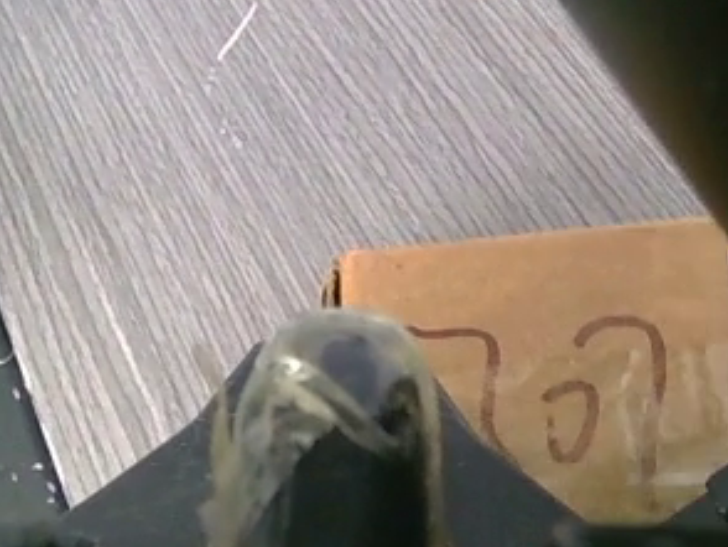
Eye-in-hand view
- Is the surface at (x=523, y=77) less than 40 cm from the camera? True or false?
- true
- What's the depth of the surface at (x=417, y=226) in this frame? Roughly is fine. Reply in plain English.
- 27 cm, roughly.
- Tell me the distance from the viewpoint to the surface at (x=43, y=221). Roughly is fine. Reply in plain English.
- Approximately 29 cm.
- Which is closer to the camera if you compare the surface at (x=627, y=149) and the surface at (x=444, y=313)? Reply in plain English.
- That would be the surface at (x=444, y=313).
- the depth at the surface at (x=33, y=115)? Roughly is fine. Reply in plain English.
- 31 cm, roughly.
